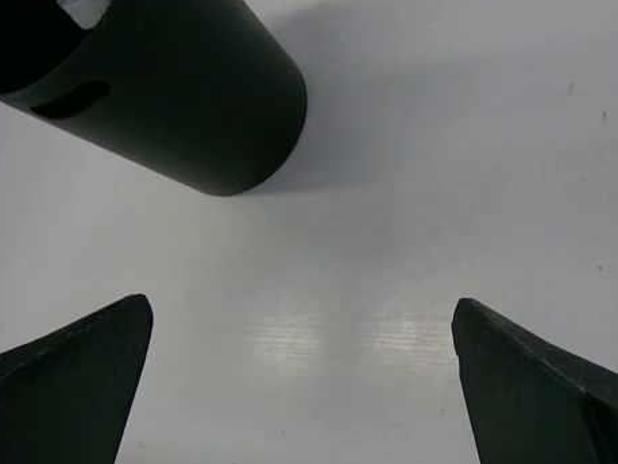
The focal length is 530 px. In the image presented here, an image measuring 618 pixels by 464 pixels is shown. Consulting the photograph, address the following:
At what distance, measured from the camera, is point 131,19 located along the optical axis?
33.9cm

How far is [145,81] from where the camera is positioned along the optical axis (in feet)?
1.226

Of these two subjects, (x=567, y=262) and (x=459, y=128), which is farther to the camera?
(x=459, y=128)

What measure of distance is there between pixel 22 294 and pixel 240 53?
0.454 m

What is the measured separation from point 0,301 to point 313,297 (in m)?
0.456

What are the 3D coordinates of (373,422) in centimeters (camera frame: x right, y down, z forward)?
(5.3, 15.9, 43.5)

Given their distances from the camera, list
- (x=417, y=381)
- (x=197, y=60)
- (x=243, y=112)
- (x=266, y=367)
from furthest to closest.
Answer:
(x=266, y=367) → (x=243, y=112) → (x=417, y=381) → (x=197, y=60)

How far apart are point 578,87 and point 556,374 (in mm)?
411

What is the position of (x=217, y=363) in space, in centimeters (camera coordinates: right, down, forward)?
(-8.9, 12.9, 51.8)

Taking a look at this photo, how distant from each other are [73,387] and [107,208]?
0.574 meters

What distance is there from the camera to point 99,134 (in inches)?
16.12

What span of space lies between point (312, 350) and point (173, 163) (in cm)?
20.7

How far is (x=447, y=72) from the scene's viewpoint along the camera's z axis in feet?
1.594

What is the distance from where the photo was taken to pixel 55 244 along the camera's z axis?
671mm

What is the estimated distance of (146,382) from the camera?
1.810ft

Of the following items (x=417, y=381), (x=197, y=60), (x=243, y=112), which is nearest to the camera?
(x=197, y=60)

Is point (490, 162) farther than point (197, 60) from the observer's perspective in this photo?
Yes

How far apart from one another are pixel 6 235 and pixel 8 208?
0.128ft

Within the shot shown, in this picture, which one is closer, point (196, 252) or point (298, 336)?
point (298, 336)

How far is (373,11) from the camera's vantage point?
1.774ft

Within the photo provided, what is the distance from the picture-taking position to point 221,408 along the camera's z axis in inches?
19.83

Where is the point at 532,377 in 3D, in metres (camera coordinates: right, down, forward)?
(0.039, 0.025, 0.090)

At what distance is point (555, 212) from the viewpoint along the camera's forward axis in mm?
413
